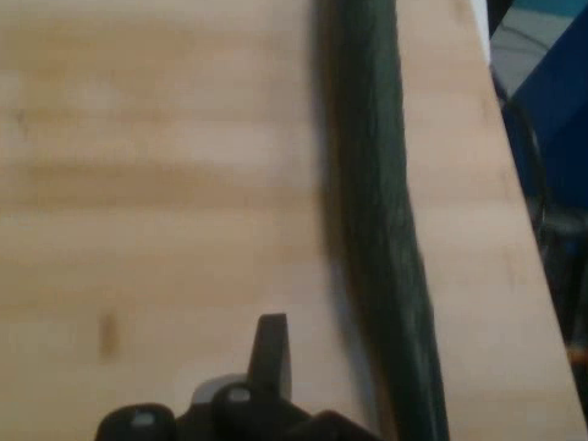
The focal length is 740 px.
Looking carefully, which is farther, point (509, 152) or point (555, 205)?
point (555, 205)

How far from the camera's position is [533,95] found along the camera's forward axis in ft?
3.48

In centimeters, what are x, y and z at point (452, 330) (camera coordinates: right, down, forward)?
(7.8, 5.4, 36.5)

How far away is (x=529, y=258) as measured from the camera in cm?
39.3

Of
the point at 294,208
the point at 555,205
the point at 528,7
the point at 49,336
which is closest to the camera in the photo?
the point at 49,336

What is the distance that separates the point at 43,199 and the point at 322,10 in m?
0.19

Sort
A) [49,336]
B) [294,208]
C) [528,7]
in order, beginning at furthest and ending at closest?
[528,7] > [294,208] > [49,336]

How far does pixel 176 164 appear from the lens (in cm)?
36.6

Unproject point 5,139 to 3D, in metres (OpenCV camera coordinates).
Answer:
(-0.134, -0.038, 0.351)

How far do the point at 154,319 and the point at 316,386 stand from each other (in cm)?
7.9

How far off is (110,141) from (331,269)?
125 millimetres

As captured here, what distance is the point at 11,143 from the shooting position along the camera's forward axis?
13.80 inches

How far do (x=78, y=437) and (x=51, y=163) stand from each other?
4.98 inches

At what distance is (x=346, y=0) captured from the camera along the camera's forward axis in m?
0.39

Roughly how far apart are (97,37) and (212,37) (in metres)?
0.06

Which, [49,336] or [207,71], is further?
[207,71]

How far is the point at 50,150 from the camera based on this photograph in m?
0.35

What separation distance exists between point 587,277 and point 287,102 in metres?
0.47

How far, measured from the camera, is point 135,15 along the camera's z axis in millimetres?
396

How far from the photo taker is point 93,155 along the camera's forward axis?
35.7 cm

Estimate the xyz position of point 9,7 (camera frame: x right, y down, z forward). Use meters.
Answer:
(-0.144, -0.108, 0.380)

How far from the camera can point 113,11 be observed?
394 mm

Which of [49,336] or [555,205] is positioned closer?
[49,336]
